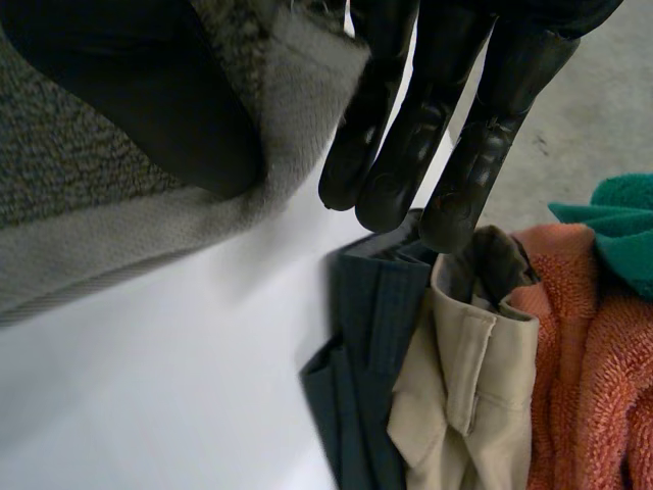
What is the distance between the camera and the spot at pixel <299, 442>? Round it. About 20 cm.
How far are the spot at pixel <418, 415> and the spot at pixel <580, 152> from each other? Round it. About 46 cm.
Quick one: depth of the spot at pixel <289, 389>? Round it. About 20 cm.
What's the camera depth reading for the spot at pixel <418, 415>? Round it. About 19 cm.
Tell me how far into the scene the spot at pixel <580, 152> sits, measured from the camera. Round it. About 50 cm.
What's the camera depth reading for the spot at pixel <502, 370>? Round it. About 17 cm.
